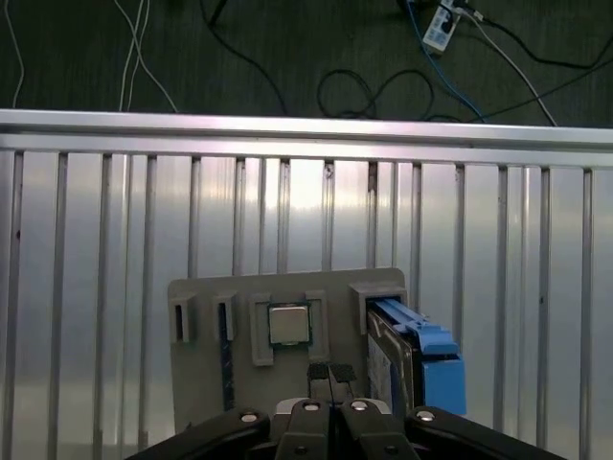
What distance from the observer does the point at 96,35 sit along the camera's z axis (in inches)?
47.36

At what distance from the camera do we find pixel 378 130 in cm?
34.3

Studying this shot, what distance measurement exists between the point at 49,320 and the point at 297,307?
22.3 centimetres

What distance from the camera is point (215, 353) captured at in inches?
12.93

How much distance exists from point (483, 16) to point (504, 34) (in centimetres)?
9.0

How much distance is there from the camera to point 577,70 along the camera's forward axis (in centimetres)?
121.8

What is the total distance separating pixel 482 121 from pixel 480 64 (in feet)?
0.599

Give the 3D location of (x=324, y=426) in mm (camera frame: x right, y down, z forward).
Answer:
(5, 52, 101)

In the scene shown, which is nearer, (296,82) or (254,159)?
(254,159)

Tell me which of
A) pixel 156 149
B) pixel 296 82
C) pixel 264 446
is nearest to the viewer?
pixel 264 446

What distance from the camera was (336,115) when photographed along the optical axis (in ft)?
3.919

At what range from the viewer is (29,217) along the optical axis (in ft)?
1.108

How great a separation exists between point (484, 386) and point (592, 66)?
4.438 ft

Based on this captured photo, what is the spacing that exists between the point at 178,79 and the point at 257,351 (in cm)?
111.6

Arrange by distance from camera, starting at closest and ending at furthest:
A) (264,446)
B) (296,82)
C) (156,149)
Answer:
(264,446) → (156,149) → (296,82)

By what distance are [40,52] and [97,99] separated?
0.242m

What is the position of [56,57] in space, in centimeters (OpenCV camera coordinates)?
(-79.5, -56.5, 120.4)

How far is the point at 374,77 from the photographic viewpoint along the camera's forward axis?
1195 mm

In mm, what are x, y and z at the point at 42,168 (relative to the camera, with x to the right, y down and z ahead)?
(-236, -60, 339)

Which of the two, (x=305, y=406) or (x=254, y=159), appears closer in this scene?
(x=305, y=406)

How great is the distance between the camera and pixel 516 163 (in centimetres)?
34.6

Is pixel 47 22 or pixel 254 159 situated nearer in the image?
pixel 254 159

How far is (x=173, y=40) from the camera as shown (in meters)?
1.199
